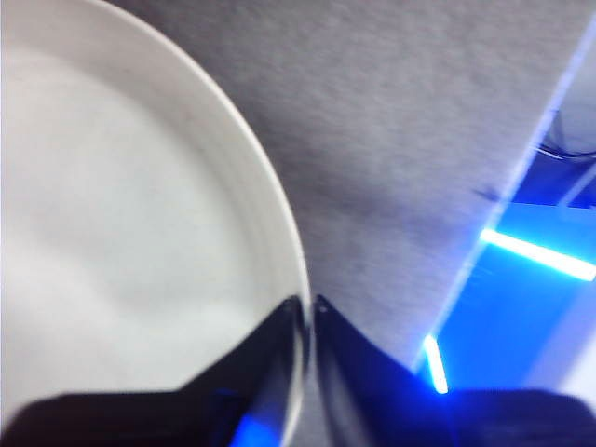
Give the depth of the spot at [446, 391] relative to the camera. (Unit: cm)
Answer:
6.6 cm
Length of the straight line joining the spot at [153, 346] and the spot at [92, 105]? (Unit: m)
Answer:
0.092 m
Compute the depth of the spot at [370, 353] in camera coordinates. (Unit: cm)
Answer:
9.9 cm
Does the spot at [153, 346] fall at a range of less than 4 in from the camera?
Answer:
No
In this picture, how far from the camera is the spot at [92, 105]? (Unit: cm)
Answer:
14.9 cm
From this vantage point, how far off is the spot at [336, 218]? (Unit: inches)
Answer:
6.0 in
